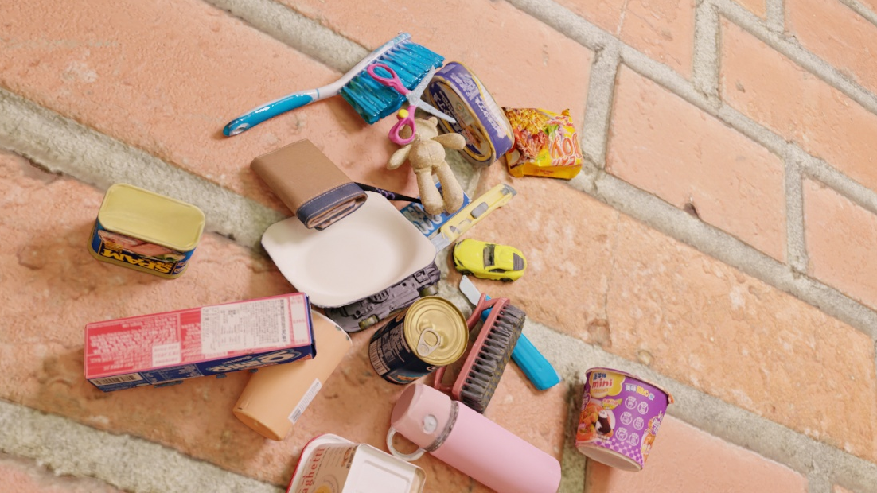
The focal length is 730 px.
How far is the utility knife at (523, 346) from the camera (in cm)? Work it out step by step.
Edge pixels: (461, 277), (552, 387)
Physical span across the view: about 18.1 cm
Span in the image = sqrt((552 - 461)^2 + (387 - 277)^2) = 143 px
Depth = focal length * physical span / span in the image = 730 * 18.1 / 143 = 92.4 cm
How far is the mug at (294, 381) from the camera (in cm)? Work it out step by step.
Edge pixels: (332, 320), (253, 430)
Physical span across the view: about 14.0 cm
Span in the image = sqrt((332 - 253)^2 + (430 - 320)^2) = 135 px
Depth = focal length * physical span / span in the image = 730 * 14.0 / 135 = 75.7 cm
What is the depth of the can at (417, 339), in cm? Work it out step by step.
Edge pixels: (378, 374), (460, 312)
Physical span across the view: about 11.5 cm
Span in the image = sqrt((460 - 378)^2 + (374 - 312)^2) = 103 px
Depth = focal length * physical span / span in the image = 730 * 11.5 / 103 = 81.5 cm
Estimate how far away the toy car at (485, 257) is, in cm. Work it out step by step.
Edge pixels: (452, 253), (525, 267)
Physical span across the view: about 9.6 cm
Span in the image = sqrt((525 - 452)^2 + (267 - 253)^2) = 74 px
Depth = focal length * physical span / span in the image = 730 * 9.6 / 74 = 94.7 cm
